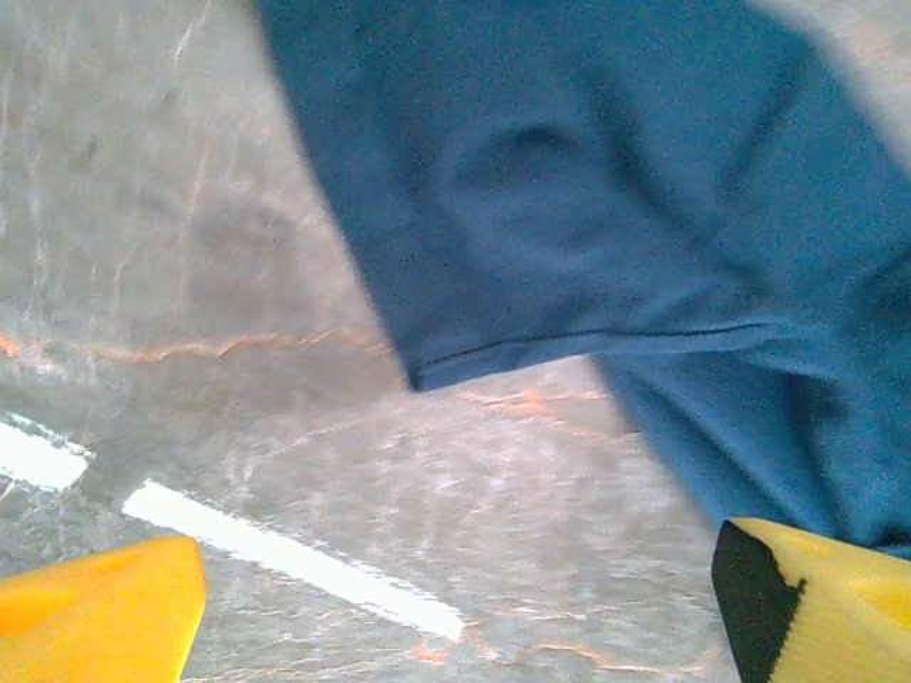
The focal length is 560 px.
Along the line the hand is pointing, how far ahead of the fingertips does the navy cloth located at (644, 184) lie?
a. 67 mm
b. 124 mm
b
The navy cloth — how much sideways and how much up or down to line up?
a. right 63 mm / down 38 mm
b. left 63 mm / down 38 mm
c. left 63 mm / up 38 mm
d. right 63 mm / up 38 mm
d
